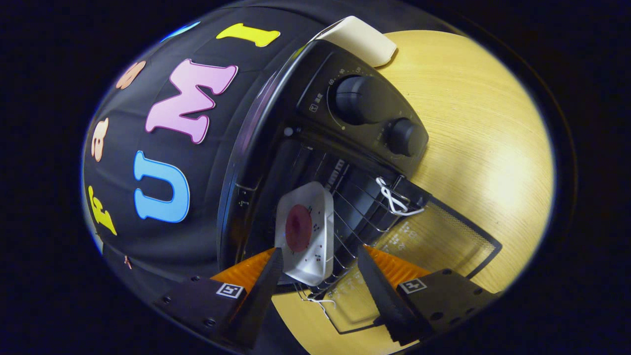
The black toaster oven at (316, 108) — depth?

Maybe 8.3 cm.

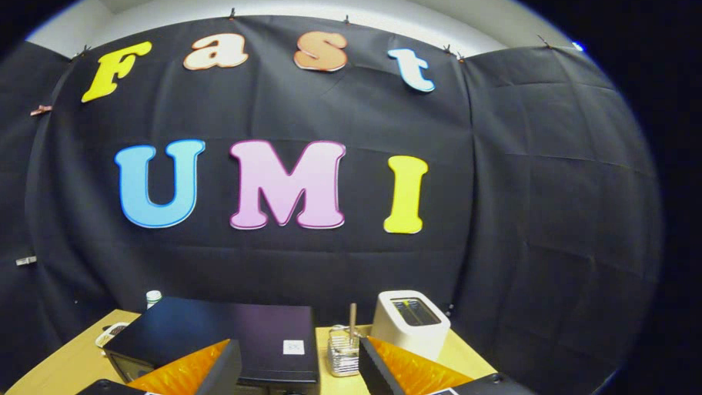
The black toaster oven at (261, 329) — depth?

Maybe 31.6 cm.

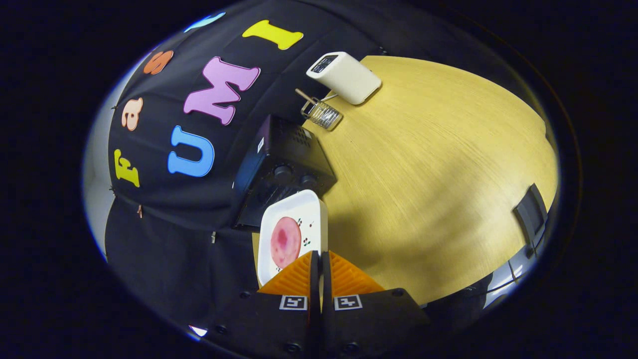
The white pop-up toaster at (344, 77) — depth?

Maybe 31.4 cm.

